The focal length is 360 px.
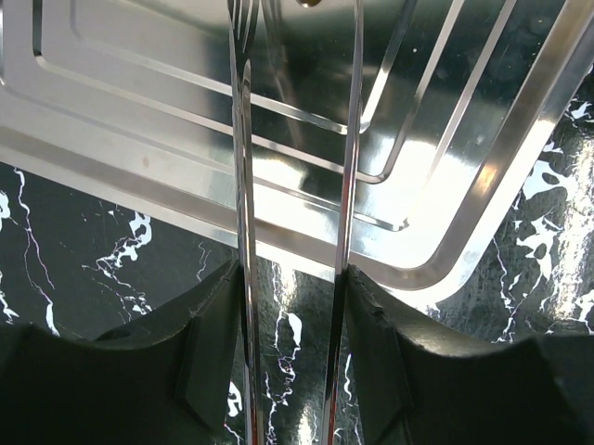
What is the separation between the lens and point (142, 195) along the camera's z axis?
0.734 feet

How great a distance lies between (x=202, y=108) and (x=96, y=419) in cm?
18.9

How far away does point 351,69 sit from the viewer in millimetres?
189

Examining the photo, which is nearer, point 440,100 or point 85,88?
point 440,100

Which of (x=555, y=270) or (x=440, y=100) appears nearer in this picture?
(x=440, y=100)

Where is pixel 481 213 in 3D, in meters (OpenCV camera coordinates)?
(0.099, -0.007, 0.196)

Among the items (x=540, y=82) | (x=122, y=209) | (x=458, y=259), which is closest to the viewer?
(x=540, y=82)

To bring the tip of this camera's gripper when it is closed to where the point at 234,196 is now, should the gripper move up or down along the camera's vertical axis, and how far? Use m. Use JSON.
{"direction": "up", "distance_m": 0.038}

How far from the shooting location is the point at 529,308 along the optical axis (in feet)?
0.722

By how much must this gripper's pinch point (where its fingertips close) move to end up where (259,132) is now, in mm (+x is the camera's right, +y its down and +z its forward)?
(-21, -73, 59)

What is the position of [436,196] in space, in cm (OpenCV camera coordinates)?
(7.8, -1.7, 20.4)

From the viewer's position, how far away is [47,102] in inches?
8.73

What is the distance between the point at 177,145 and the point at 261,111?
2.21 inches

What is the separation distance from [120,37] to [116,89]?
0.093 ft

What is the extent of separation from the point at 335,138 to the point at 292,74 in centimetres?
4.1

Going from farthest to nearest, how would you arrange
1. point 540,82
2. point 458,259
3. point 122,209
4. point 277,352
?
1. point 277,352
2. point 122,209
3. point 458,259
4. point 540,82

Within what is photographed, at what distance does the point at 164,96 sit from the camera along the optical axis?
21.0 centimetres

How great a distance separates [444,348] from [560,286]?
0.643ft

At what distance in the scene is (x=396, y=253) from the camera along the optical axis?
21.9 cm

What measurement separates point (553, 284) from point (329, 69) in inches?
7.10

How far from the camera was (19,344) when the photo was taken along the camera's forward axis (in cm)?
3.4

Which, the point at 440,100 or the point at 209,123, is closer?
the point at 440,100

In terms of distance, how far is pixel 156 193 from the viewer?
0.738 ft

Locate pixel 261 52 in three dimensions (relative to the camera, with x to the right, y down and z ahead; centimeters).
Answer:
(-2.0, -9.4, 19.4)

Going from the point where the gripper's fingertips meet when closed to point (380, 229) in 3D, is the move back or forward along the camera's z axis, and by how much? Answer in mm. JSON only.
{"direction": "forward", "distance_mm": 67}

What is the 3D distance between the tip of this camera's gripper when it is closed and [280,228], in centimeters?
7.7

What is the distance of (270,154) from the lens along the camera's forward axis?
0.693ft
